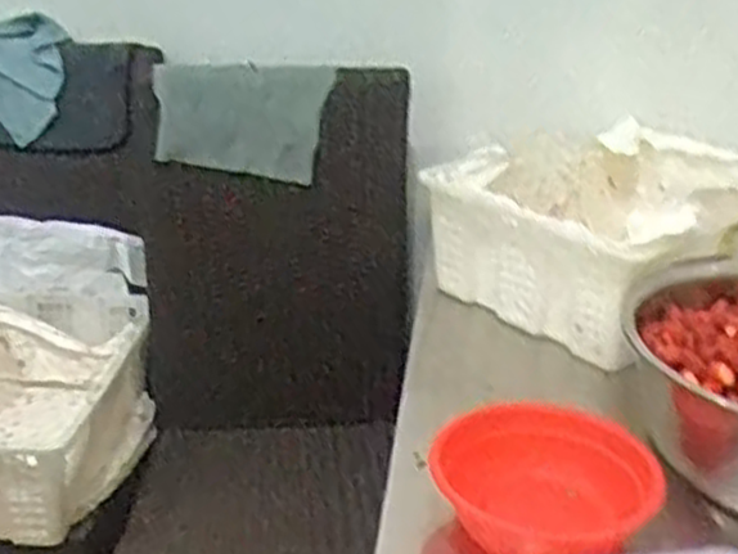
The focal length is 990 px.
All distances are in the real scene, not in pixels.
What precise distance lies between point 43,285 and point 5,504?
49.7 cm

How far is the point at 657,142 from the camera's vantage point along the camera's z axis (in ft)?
5.28

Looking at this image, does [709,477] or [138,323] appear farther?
[138,323]

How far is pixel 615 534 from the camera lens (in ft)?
2.77

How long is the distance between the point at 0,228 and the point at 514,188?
821 mm

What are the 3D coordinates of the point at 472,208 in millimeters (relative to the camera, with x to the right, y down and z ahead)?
(143, -94, 1363)

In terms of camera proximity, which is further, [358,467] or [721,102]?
[721,102]

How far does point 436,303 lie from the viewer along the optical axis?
1.38 metres

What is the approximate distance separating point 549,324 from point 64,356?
2.736 ft

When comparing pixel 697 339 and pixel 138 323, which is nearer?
pixel 697 339

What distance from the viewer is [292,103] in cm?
158.4

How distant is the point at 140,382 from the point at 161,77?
477mm

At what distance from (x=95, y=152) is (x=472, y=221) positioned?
72.0 cm

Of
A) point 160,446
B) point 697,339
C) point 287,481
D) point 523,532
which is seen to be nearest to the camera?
point 523,532

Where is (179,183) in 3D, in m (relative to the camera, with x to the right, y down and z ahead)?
(-0.316, -0.157, 1.656)

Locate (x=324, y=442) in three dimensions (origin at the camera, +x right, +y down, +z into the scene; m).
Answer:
(-0.064, 0.241, 1.446)

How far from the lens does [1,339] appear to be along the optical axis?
1.60 meters

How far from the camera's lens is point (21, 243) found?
1602 millimetres

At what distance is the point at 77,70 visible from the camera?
66.12 inches

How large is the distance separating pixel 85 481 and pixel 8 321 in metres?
0.39

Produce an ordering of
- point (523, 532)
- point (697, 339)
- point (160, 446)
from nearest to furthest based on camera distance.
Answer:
1. point (523, 532)
2. point (697, 339)
3. point (160, 446)

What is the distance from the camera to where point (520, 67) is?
5.438ft

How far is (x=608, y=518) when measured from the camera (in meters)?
0.85
